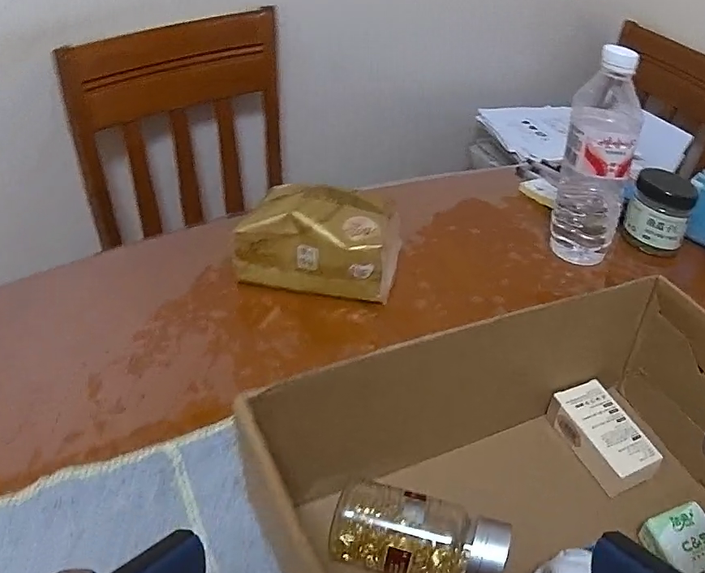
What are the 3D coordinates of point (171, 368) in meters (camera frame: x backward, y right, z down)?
(-0.439, -0.137, 0.059)

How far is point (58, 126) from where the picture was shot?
0.924 meters

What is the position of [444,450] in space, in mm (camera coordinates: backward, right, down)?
(-370, 58, 103)

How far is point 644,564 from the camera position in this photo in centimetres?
10.2

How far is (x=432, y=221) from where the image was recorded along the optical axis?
0.630 metres

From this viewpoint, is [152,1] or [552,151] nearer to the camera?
[152,1]

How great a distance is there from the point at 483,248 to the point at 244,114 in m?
0.645

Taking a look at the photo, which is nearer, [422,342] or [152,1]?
[422,342]

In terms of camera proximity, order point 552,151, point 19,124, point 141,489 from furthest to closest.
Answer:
point 552,151 → point 19,124 → point 141,489

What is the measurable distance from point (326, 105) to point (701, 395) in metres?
0.961

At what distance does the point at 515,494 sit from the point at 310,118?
0.952 metres

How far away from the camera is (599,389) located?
0.391 m

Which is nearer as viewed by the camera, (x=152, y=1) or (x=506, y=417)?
(x=506, y=417)

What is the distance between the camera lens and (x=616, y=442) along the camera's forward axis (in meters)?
0.353

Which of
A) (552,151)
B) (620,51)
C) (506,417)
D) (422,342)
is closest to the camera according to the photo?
(422,342)

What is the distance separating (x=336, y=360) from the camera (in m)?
0.452

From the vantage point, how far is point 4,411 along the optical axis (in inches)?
15.58

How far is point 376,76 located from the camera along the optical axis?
46.19 inches

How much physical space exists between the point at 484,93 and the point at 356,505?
1.180 metres

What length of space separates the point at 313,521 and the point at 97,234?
89.6 centimetres

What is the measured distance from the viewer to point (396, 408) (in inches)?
12.76

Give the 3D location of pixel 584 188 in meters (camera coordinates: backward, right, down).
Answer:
(-0.527, 0.211, -0.096)

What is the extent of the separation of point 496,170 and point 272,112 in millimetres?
489
